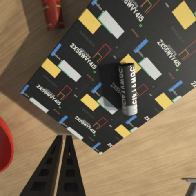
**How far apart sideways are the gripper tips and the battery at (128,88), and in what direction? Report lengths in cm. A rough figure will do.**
right 5

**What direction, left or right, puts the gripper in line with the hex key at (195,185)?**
right

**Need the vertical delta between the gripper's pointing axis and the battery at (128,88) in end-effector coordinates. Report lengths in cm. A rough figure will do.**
up 2

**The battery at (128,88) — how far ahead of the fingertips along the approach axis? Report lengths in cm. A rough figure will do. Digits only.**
4

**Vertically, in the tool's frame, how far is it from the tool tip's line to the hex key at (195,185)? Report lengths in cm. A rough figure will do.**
down 16

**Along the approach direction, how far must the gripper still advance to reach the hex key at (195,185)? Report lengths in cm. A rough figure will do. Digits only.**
8

